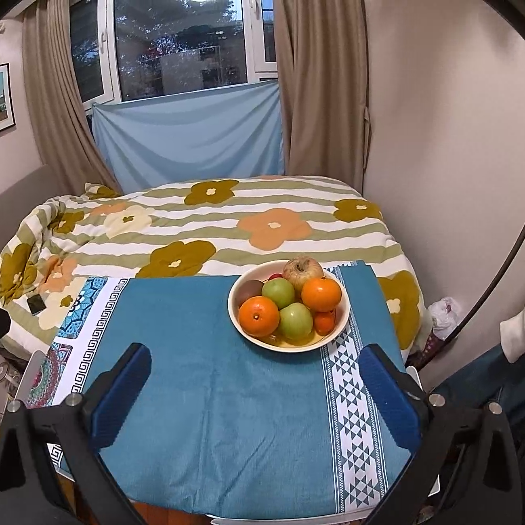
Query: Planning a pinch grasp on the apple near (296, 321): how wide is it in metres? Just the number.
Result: 0.051
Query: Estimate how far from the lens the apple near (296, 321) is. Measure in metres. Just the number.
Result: 0.347
